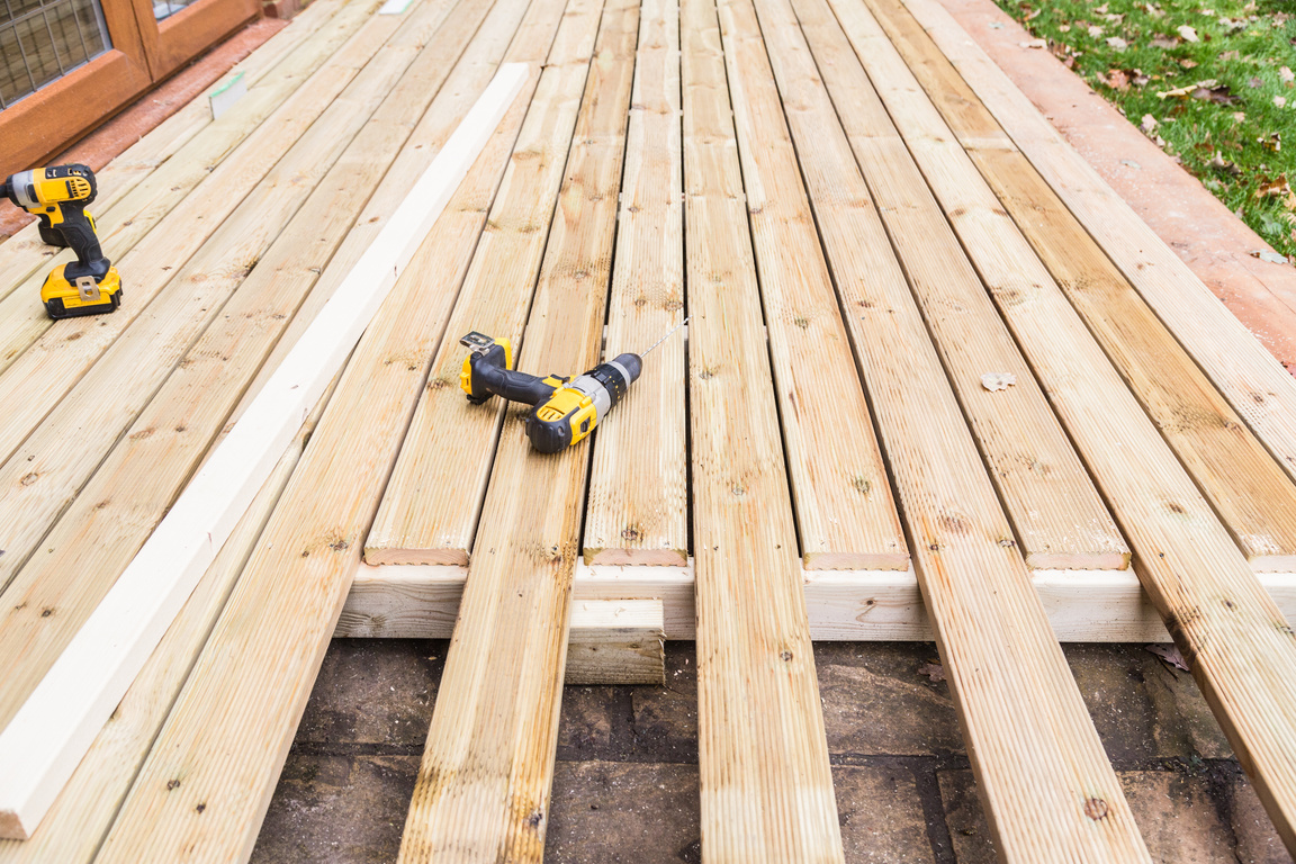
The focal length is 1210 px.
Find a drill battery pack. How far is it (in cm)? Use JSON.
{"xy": [81, 293], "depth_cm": 182.0}
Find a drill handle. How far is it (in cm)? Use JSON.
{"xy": [505, 379], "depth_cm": 158.9}
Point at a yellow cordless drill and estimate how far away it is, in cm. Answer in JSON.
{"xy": [550, 392], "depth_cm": 156.8}
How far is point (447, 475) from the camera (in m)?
1.54
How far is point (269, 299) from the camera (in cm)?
188.4
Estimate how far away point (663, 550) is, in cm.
143.6
